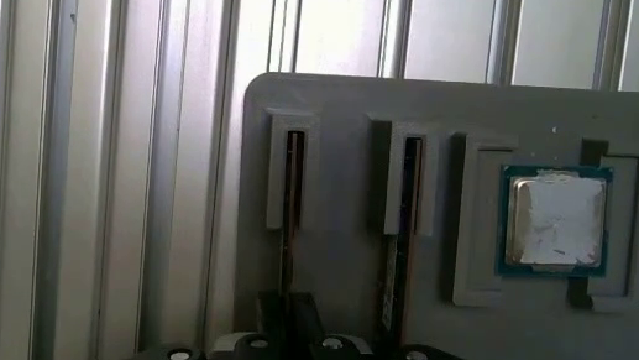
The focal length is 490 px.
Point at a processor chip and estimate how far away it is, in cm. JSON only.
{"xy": [551, 219], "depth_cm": 15.8}
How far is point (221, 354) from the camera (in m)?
0.12
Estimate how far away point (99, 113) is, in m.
0.17
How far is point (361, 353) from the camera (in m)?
0.11
